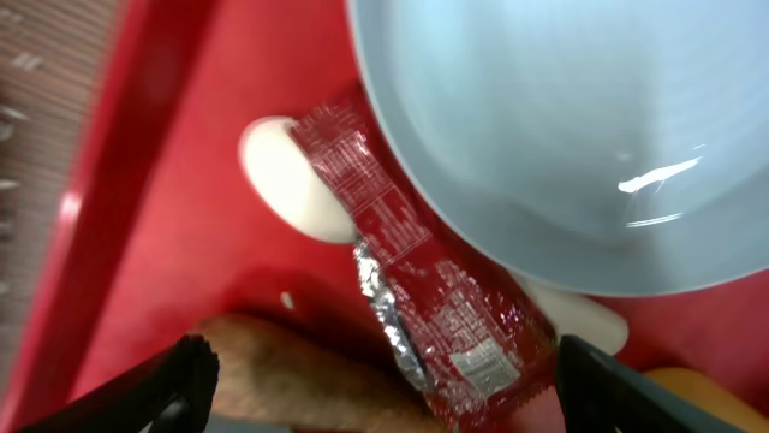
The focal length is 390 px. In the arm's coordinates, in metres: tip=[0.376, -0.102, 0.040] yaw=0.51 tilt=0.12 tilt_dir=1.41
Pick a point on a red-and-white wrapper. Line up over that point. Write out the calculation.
Red-and-white wrapper: at (419, 289)
Spot straight below the gripper: (374, 292)
Gap right in the image: about 0.015 m
Gap up in the image: about 0.002 m
Image right, in the arm's axes = (cos(yaw), sin(yaw)) = (cos(0.51), sin(0.51)) = (0.873, 0.488)
Image up, in the arm's axes = (-sin(yaw), cos(yaw)) = (-0.488, 0.873)
Move = gap right * image right + gap up * image up = 0.015 * (0.873, 0.488) + 0.002 * (-0.488, 0.873) = (0.012, 0.009) m
New position = tip + move = (0.376, -0.102) + (0.012, 0.009) = (0.388, -0.093) m
Distance to move = sqrt(0.012^2 + 0.009^2) = 0.015 m
Lined up before moving (within 0.02 m)? 0.015 < 0.02, so yes
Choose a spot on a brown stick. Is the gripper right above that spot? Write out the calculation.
Brown stick: at (300, 373)
Spot straight below the gripper: (374, 292)
Gap right in the image: about -0.024 m
Gap up in the image: about -0.031 m
Image right, in the arm's axes = (cos(yaw), sin(yaw)) = (cos(0.51), sin(0.51)) = (0.873, 0.488)
Image up, in the arm's axes = (-sin(yaw), cos(yaw)) = (-0.488, 0.873)
Move = gap right * image right + gap up * image up = -0.024 * (0.873, 0.488) + (-0.031) * (-0.488, 0.873) = (-0.006, -0.039) m
New position = tip + move = (0.376, -0.102) + (-0.006, -0.039) = (0.370, -0.141) m
Distance to move = sqrt((-0.006)^2 + (-0.039)^2) = 0.039 m
Lined up (within 0.02 m)? 0.039 >= 0.02, so no
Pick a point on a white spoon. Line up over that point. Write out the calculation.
White spoon: at (294, 191)
Spot straight below the gripper: (374, 292)
Gap right in the image: about -0.024 m
Gap up in the image: about 0.029 m
Image right, in the arm's axes = (cos(yaw), sin(yaw)) = (cos(0.51), sin(0.51)) = (0.873, 0.488)
Image up, in the arm's axes = (-sin(yaw), cos(yaw)) = (-0.488, 0.873)
Move = gap right * image right + gap up * image up = -0.024 * (0.873, 0.488) + 0.029 * (-0.488, 0.873) = (-0.035, 0.014) m
New position = tip + move = (0.376, -0.102) + (-0.035, 0.014) = (0.341, -0.088) m
Distance to move = sqrt((-0.035)^2 + 0.014^2) = 0.038 m
Lined up before moving (within 0.02 m)? 0.038 >= 0.02, so no
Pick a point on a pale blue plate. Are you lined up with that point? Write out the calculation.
Pale blue plate: at (565, 132)
Spot straight below the gripper: (374, 292)
Gap right in the image: about 0.062 m
Gap up in the image: about 0.048 m
Image right, in the arm's axes = (cos(yaw), sin(yaw)) = (cos(0.51), sin(0.51)) = (0.873, 0.488)
Image up, in the arm's axes = (-sin(yaw), cos(yaw)) = (-0.488, 0.873)
Move = gap right * image right + gap up * image up = 0.062 * (0.873, 0.488) + 0.048 * (-0.488, 0.873) = (0.031, 0.072) m
New position = tip + move = (0.376, -0.102) + (0.031, 0.072) = (0.407, -0.030) m
Distance to move = sqrt(0.031^2 + 0.072^2) = 0.078 m
Lined up (within 0.02 m)? 0.078 >= 0.02, so no
